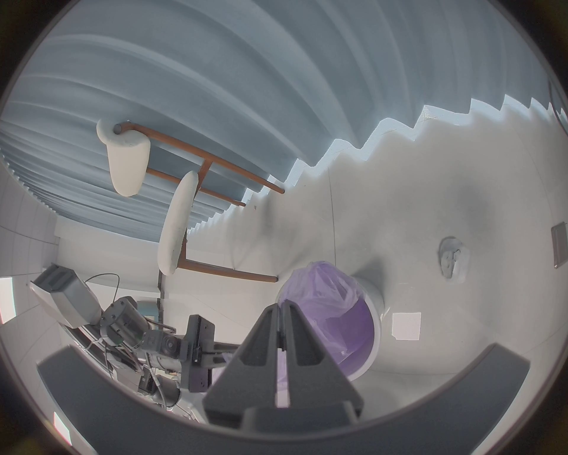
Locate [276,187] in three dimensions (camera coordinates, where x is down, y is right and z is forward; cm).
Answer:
(-20.2, -3.2, 75.5)

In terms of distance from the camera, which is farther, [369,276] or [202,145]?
[202,145]

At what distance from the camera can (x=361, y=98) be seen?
361 mm

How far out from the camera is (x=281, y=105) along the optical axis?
403mm

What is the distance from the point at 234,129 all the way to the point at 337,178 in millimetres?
441

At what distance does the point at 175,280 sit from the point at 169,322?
0.88m

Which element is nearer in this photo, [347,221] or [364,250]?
[364,250]

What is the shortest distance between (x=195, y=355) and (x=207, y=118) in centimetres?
62.1

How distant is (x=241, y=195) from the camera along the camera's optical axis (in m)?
0.98

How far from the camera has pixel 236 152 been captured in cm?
55.1

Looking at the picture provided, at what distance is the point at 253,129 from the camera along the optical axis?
1.736 feet

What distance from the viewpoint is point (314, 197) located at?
0.64 meters

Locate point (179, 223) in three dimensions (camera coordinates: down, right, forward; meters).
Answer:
(-0.012, -0.294, 0.384)

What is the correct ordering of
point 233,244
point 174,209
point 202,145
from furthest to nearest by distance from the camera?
1. point 233,244
2. point 202,145
3. point 174,209

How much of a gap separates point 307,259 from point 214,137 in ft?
1.88

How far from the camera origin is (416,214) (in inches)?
14.27

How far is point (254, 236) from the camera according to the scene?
0.86 metres

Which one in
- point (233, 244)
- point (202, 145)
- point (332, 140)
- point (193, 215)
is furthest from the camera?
point (193, 215)

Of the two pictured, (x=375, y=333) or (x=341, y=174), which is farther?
(x=341, y=174)

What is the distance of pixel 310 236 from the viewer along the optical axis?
60.5cm

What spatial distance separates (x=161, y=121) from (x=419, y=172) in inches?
34.54

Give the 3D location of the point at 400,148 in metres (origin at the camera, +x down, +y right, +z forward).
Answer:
(-0.281, 0.416, 0.425)

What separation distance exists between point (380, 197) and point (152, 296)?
435.7 centimetres
